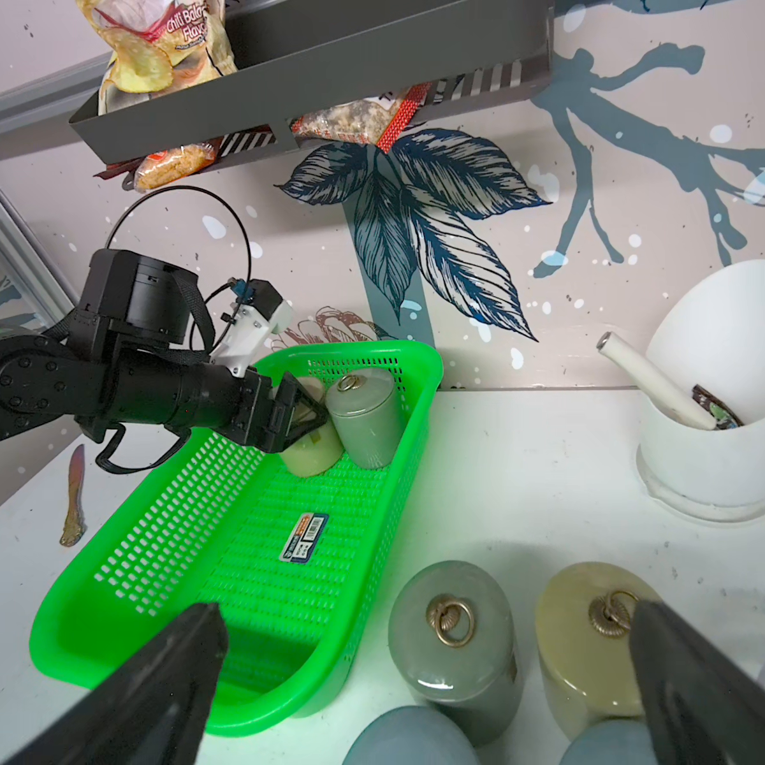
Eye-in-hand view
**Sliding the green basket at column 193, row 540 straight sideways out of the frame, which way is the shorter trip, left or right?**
left

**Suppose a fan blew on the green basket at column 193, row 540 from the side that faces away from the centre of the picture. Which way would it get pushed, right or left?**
right

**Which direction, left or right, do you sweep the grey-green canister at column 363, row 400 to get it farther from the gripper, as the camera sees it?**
left

